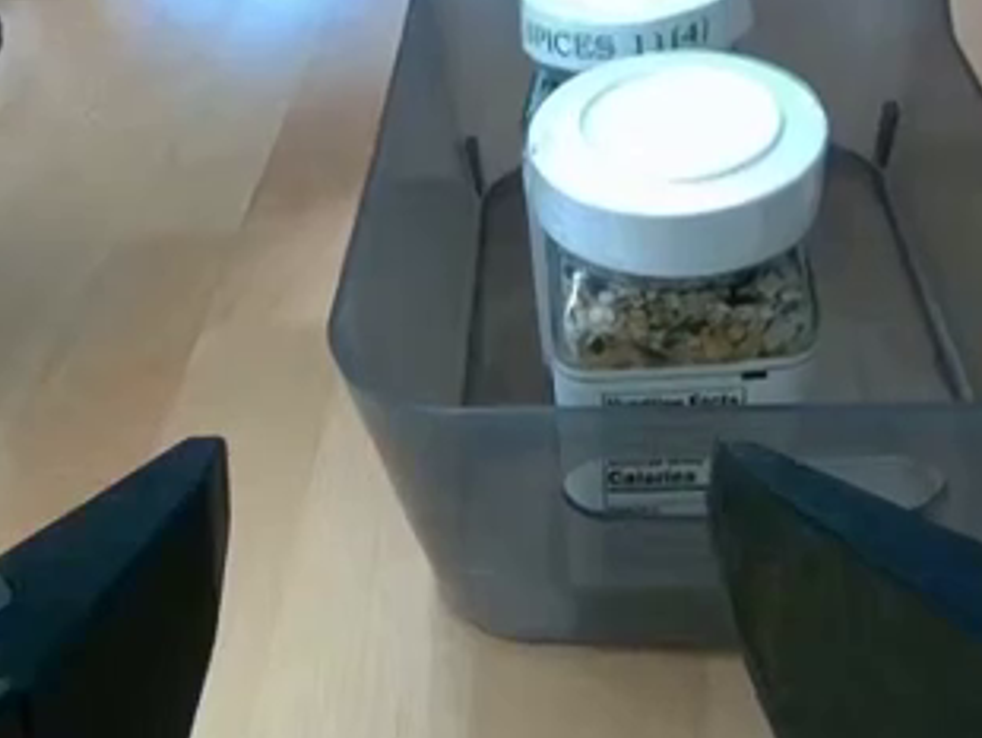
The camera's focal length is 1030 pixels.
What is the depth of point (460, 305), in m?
0.296
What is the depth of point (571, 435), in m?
0.163
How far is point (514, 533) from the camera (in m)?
0.187
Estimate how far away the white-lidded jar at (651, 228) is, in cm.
15.3
